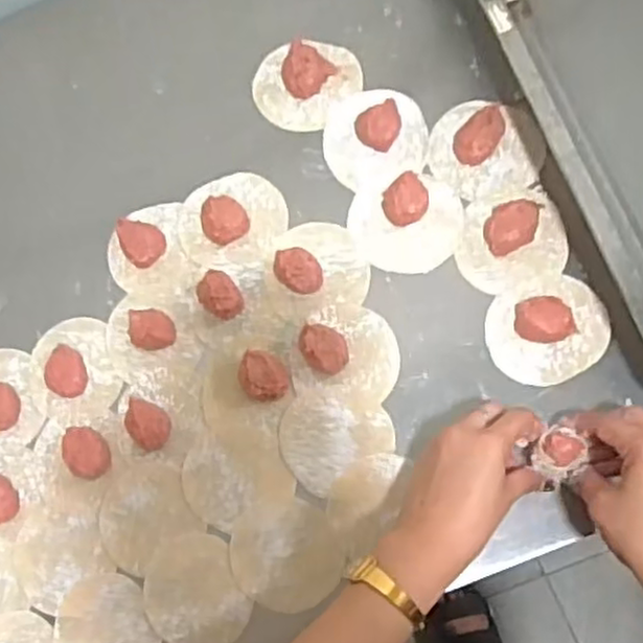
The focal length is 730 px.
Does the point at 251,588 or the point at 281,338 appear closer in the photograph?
the point at 251,588

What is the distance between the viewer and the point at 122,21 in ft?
2.29

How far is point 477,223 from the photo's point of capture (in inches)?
23.19

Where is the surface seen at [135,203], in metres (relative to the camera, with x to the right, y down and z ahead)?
(-0.155, -0.092, 0.624)

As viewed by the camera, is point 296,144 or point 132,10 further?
point 132,10

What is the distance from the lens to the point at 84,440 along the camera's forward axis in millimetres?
543

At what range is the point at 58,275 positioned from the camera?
60.7cm

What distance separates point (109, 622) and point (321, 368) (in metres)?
0.25

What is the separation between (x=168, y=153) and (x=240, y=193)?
0.246ft

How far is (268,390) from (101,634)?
220 mm

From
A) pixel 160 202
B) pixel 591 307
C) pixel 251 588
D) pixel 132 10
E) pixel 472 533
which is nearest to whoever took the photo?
pixel 472 533

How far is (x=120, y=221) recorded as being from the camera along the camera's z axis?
606 mm

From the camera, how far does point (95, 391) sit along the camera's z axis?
56.6 cm

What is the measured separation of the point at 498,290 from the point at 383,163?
0.14 metres

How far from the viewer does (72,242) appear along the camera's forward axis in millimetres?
614

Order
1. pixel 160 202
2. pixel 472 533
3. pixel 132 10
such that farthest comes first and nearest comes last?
pixel 132 10 > pixel 160 202 > pixel 472 533

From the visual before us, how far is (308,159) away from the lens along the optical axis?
2.047 feet

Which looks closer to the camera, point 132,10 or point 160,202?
point 160,202

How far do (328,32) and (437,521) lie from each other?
425 mm

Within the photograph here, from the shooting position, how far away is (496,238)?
57.4 cm

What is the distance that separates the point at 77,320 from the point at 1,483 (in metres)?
0.14

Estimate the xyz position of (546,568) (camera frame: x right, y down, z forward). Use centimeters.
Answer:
(38.4, 42.6, 122.2)

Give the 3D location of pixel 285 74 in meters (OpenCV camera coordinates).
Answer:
(-0.032, -0.190, 0.638)
